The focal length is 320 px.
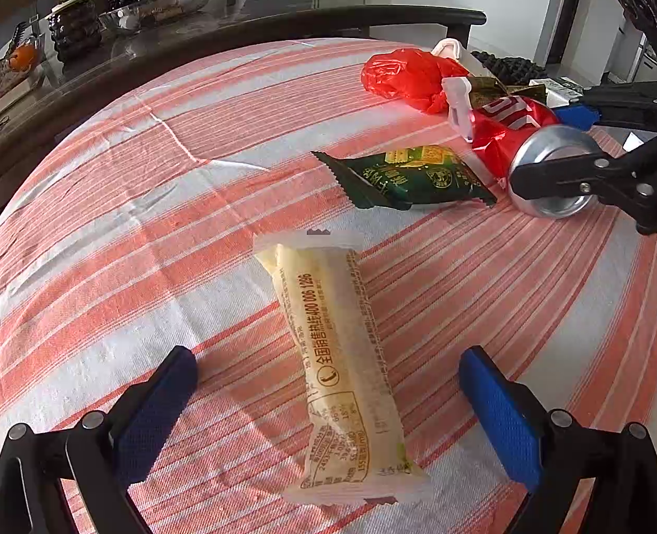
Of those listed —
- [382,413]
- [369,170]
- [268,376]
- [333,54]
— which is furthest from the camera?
[333,54]

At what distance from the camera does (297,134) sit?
19.7 cm

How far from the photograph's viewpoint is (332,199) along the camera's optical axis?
160mm

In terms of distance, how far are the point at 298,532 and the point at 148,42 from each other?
1.724 feet

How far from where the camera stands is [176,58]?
28.9cm

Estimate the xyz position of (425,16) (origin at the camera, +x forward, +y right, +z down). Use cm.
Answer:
(46.4, 18.9, -49.0)

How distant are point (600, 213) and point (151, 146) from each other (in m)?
0.330

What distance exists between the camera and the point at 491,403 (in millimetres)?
82

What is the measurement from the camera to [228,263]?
0.448 feet

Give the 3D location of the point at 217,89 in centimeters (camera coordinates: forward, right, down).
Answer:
(24.5, -10.0, -16.0)

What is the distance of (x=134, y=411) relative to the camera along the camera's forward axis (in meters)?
0.067

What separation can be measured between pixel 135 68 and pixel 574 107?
41.8 centimetres

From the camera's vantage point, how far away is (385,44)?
339 millimetres

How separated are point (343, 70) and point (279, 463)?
12.26 inches

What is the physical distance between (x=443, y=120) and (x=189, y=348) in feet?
0.750

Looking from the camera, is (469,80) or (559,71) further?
(559,71)

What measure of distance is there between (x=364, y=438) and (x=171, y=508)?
7.5cm

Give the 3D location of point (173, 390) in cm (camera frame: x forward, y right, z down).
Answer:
(8.9, -5.0, 4.0)

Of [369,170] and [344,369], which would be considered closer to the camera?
[344,369]

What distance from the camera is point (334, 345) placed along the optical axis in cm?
8.8

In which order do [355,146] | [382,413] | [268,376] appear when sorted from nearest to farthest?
[382,413] → [268,376] → [355,146]

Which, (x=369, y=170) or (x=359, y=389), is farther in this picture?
(x=369, y=170)

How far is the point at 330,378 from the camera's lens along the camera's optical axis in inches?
3.22
